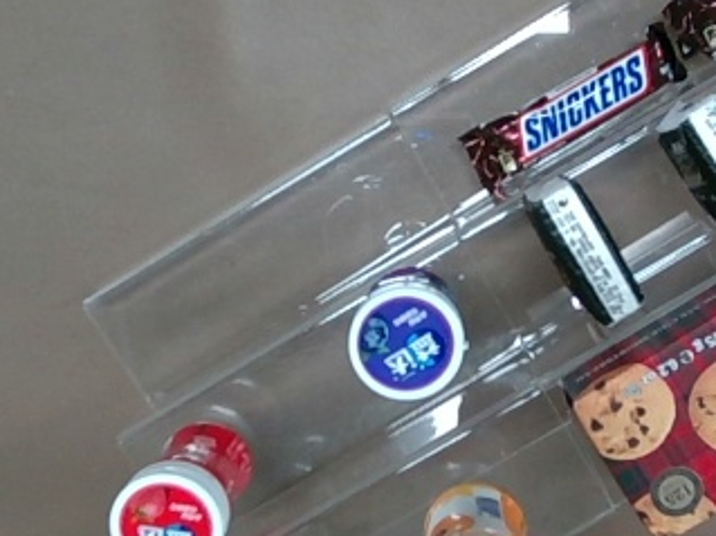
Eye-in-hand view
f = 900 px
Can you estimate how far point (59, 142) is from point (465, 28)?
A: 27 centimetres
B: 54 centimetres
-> A
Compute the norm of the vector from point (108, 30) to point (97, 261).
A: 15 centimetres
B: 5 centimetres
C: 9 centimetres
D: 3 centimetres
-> A
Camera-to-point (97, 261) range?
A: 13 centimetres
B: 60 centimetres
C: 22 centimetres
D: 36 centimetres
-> B
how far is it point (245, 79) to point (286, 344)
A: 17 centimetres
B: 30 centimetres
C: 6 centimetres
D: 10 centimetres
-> A
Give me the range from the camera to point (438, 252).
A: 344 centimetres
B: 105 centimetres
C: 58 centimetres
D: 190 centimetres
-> C
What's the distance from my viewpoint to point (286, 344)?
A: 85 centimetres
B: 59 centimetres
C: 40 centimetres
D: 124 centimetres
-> B
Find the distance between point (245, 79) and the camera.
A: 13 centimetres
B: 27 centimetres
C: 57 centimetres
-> C
